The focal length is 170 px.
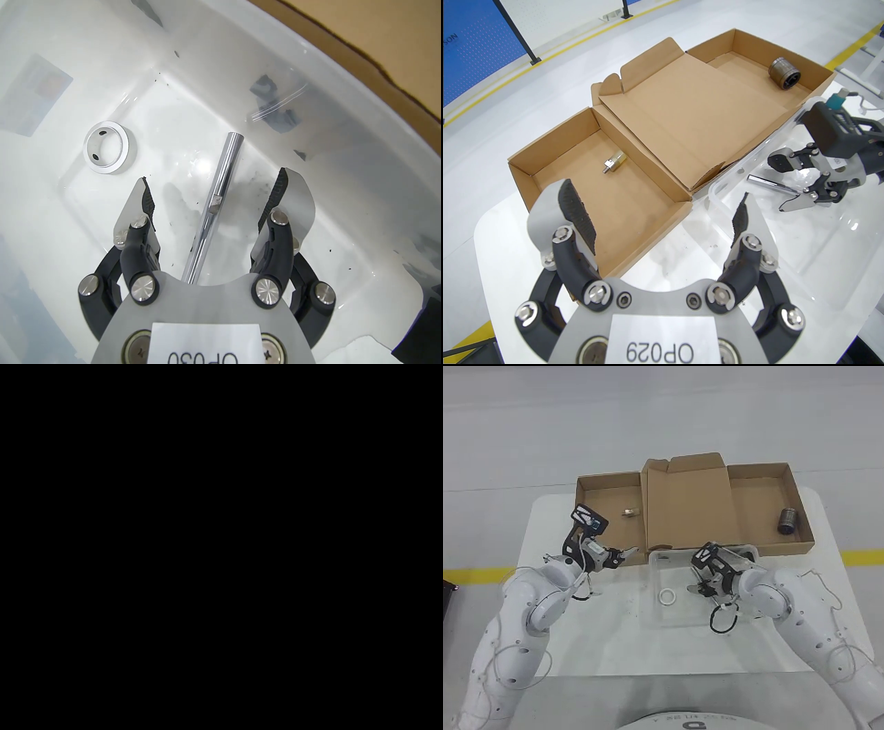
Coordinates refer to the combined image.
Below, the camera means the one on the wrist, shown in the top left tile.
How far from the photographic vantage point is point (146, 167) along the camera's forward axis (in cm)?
15.7

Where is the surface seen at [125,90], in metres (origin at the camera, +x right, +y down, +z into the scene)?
(-0.085, -0.091, 0.160)

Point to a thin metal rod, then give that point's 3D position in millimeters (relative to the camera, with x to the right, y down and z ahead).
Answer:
[232, 144], at (17, -32, 142)

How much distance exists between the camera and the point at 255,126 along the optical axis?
0.380 ft

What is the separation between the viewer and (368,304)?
0.124 m

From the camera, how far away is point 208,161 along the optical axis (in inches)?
5.78

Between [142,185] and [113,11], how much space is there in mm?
203

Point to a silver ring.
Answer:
[106, 148]

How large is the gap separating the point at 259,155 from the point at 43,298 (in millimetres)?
280

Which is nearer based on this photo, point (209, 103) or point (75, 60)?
point (209, 103)

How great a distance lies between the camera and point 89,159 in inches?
6.23

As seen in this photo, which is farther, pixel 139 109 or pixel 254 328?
pixel 139 109

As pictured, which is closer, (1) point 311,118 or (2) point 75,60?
(1) point 311,118

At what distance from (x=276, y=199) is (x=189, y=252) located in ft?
0.325

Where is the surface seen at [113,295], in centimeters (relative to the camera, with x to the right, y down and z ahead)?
(-4.1, 4.6, 6.9)

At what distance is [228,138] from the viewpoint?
0.467 feet

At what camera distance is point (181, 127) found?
0.494ft

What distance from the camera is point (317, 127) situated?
6.6cm

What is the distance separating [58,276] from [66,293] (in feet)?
0.068
